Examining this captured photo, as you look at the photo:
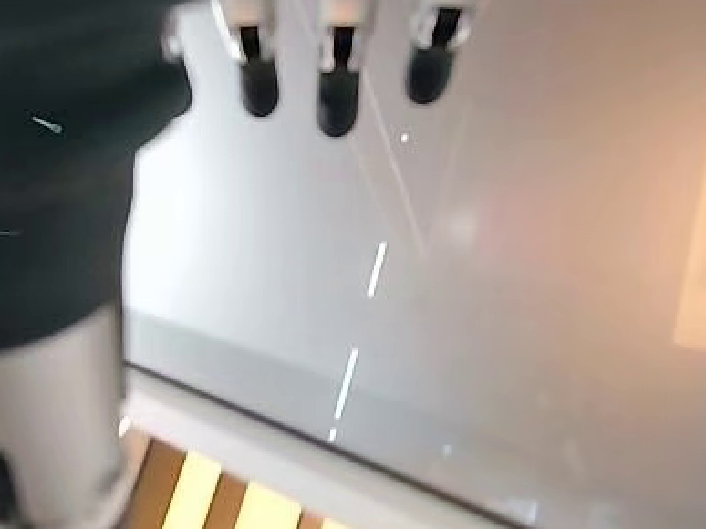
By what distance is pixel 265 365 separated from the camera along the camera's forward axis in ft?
1.253

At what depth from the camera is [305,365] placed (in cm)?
37.6

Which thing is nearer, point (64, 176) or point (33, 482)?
point (64, 176)

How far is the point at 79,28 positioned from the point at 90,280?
0.029 meters

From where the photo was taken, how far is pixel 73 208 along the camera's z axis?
0.189ft

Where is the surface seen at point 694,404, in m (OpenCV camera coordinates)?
(0.172, 0.071, 0.331)

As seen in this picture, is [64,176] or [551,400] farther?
[551,400]

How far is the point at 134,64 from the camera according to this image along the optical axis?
0.055 meters

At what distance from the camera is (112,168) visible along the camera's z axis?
5.8cm

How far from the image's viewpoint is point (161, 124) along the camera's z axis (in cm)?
6.0

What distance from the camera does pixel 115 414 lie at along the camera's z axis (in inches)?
3.20

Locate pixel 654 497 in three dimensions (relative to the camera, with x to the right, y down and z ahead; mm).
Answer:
(148, 116, 321)

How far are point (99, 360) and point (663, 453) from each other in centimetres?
32.6

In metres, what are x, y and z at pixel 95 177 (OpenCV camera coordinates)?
(-0.027, -0.009, 0.057)

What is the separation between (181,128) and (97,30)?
453 millimetres

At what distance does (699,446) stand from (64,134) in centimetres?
35.3

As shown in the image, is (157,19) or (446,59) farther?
(446,59)

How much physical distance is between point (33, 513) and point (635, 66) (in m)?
0.425

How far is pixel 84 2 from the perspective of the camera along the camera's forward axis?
0.047m

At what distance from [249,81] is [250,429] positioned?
0.817 ft

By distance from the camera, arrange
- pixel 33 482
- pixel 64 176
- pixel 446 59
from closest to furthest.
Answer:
1. pixel 64 176
2. pixel 33 482
3. pixel 446 59

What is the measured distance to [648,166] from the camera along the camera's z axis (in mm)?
378

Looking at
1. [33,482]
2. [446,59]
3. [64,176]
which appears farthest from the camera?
[446,59]
